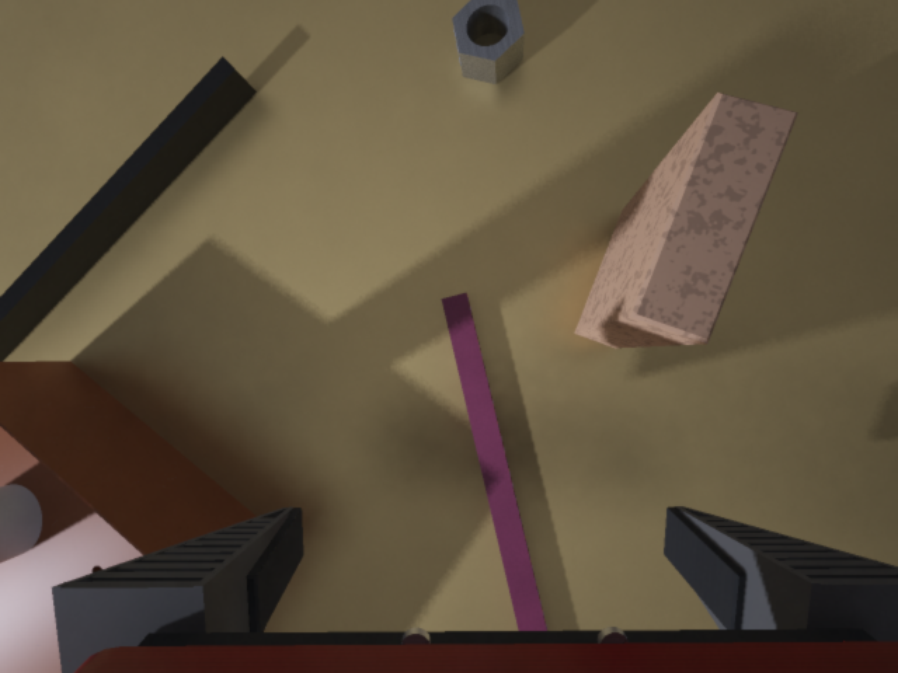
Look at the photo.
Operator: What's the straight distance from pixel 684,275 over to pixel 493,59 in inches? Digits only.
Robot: 4.7
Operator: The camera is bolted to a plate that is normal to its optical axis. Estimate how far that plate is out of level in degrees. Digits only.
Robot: 9
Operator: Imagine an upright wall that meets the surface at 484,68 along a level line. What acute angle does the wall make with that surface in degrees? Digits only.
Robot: 0
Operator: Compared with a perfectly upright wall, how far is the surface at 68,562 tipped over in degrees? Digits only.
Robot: 90
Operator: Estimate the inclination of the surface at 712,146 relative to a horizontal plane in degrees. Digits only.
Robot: 0
